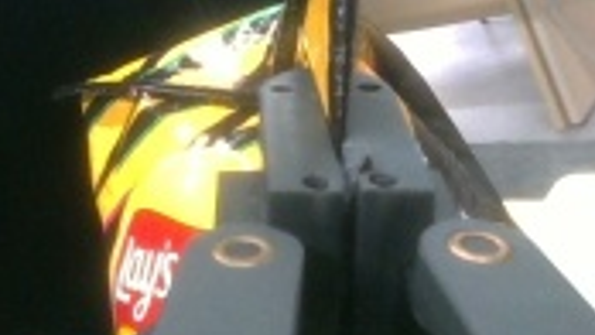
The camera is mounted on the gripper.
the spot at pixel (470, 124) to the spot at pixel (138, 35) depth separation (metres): 0.5
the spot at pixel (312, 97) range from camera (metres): 0.1
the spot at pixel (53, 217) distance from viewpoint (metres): 1.4
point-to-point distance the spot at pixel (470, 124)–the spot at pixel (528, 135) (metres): 0.2
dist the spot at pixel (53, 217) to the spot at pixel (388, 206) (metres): 1.4
